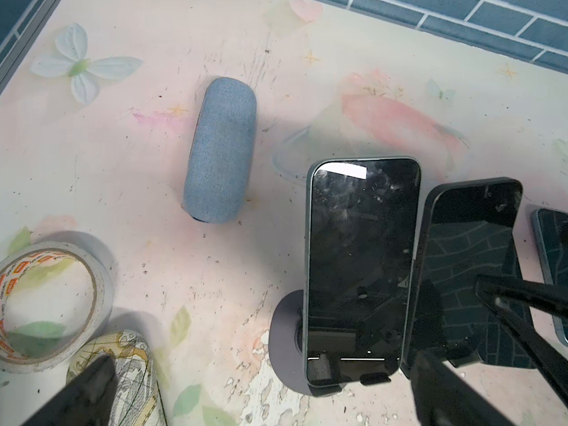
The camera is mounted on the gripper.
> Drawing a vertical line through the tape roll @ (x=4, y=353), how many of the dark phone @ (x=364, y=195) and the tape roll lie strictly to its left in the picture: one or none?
none
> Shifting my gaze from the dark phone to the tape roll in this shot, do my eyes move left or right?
left
